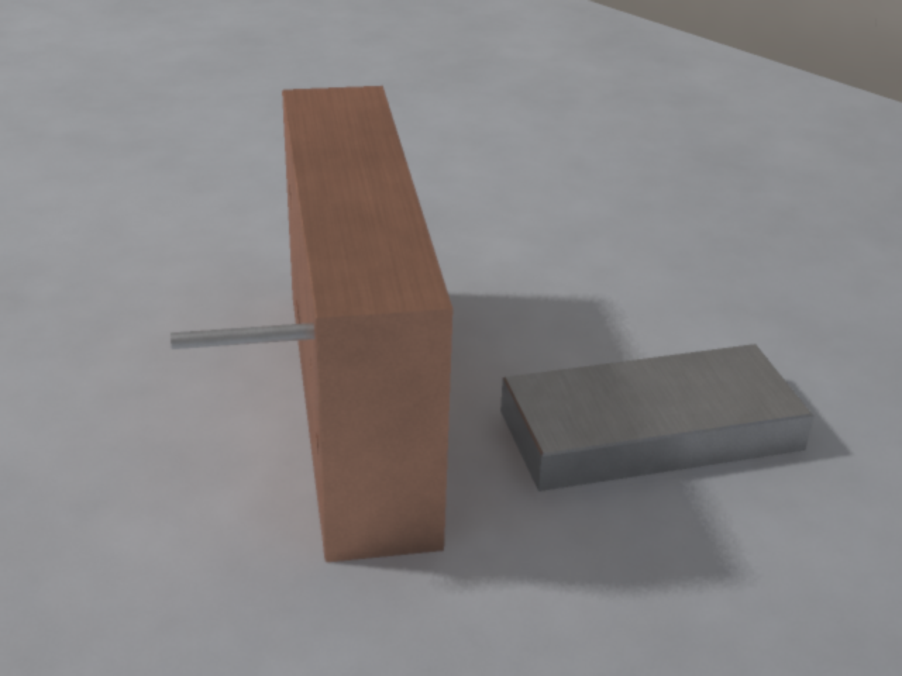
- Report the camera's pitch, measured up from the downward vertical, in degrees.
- approximately 56 deg
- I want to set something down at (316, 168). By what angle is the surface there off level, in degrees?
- approximately 0 deg
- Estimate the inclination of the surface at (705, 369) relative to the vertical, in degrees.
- approximately 90 deg
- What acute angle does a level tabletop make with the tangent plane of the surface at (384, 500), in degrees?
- approximately 90 deg
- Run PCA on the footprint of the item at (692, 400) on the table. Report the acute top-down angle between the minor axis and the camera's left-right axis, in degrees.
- approximately 74 deg
